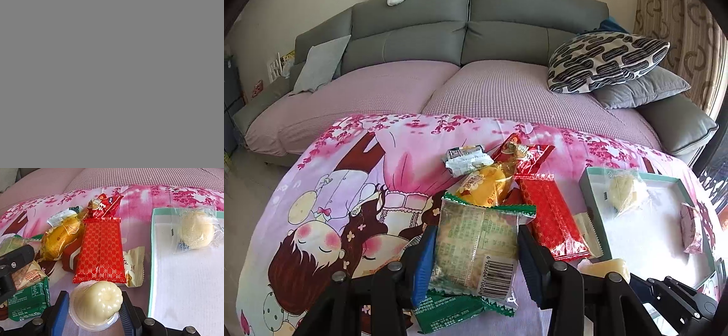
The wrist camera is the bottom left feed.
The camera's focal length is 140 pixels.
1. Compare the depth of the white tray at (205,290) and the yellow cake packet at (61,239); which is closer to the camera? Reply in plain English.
the white tray
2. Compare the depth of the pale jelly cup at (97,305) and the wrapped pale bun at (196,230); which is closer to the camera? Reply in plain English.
the pale jelly cup
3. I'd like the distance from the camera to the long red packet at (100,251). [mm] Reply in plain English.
Maybe 181 millimeters.
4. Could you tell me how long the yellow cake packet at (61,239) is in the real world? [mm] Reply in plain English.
I make the yellow cake packet at (61,239) about 115 millimeters.
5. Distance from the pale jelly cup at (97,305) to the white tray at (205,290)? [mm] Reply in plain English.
Estimated: 145 millimeters.
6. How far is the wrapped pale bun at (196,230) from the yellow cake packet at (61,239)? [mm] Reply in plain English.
Approximately 196 millimeters.
